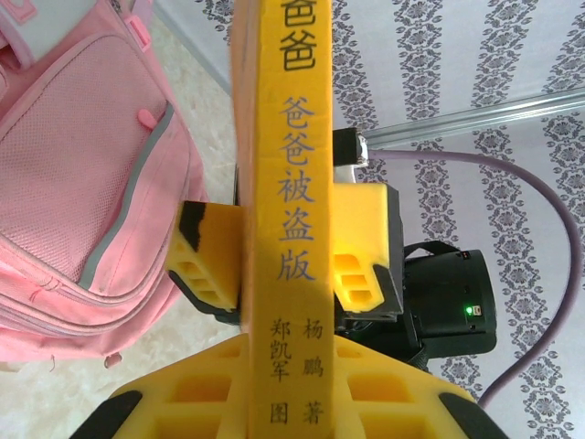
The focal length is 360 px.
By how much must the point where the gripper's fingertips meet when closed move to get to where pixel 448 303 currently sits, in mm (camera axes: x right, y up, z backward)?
(105, -18, -140)

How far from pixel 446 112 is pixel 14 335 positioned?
33.94 inches

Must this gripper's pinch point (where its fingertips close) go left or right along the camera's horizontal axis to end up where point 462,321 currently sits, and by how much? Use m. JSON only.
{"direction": "right", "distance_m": 0.114}

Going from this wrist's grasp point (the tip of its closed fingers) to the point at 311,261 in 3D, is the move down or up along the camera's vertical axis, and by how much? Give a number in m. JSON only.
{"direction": "up", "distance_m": 0.028}

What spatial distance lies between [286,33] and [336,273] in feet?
0.326

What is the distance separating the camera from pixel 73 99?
260 mm

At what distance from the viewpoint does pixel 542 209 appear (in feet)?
2.380

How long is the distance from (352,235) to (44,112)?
22.6cm

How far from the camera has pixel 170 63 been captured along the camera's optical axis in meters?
0.498

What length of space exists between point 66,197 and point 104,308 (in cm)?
8.8

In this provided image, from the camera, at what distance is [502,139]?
793mm

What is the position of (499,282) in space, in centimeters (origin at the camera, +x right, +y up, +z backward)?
(43.4, -12.1, -72.7)

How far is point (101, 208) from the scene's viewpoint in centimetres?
26.6

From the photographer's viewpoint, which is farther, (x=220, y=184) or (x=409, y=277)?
(x=220, y=184)

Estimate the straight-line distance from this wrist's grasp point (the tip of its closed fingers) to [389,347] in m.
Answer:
0.201

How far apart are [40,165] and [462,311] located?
285 mm

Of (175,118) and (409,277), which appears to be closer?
(409,277)

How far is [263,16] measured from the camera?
0.061 m

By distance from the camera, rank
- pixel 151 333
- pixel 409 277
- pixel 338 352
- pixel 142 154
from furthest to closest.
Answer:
pixel 151 333 > pixel 142 154 > pixel 409 277 > pixel 338 352

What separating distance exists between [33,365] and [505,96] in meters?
0.909

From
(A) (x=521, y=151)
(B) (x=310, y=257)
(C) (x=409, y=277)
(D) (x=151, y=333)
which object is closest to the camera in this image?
(B) (x=310, y=257)

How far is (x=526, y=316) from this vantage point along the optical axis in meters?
0.693

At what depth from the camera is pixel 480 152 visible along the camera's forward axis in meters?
0.804

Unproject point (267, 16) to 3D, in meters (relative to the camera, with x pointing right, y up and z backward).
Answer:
(-0.003, 0.035, -0.061)

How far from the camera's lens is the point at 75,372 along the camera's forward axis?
12.22 inches

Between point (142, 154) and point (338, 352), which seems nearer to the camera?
point (338, 352)

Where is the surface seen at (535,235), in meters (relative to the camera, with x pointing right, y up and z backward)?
(0.503, -0.026, -0.720)
